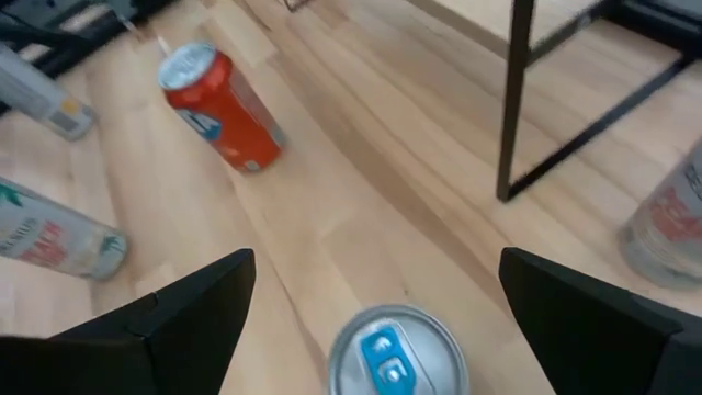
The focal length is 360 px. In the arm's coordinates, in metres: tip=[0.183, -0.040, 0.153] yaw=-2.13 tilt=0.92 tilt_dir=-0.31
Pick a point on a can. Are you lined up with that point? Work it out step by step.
Can: at (396, 356)
Going straight down, the gripper lands at: (436, 342)
Gap right in the picture ≈ -0.003 m
Gap up in the picture ≈ -0.023 m
Picture right, in the arm's axes = (cos(yaw), sin(yaw)) = (cos(-2.13), sin(-2.13)) = (-0.531, -0.848)
Picture up, in the arm's axes = (-sin(yaw), cos(yaw)) = (0.848, -0.531)
Move = gap right * picture right + gap up * picture up = -0.003 * (-0.531, -0.848) + (-0.023) * (0.848, -0.531) = (-0.018, 0.015) m
New position = tip + move = (0.183, -0.040) + (-0.018, 0.015) = (0.165, -0.025) m
Distance to move = sqrt((-0.018)^2 + 0.015^2) = 0.023 m
Lined up (within 0.02 m)? 0.023 >= 0.02, so no
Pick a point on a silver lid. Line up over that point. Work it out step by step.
Silver lid: at (183, 67)
Going straight down, the gripper lands at: (436, 342)
Gap right in the picture ≈ -0.163 m
Gap up in the picture ≈ 0.194 m
Picture right, in the arm's axes = (cos(yaw), sin(yaw)) = (cos(-2.13), sin(-2.13)) = (-0.531, -0.848)
Picture up, in the arm's axes = (-sin(yaw), cos(yaw)) = (0.848, -0.531)
Move = gap right * picture right + gap up * picture up = -0.163 * (-0.531, -0.848) + 0.194 * (0.848, -0.531) = (0.251, 0.035) m
New position = tip + move = (0.183, -0.040) + (0.251, 0.035) = (0.434, -0.005) m
Distance to move = sqrt(0.251^2 + 0.035^2) = 0.253 m
Lined up to begin with (within 0.02 m)? 0.253 >= 0.02, so no
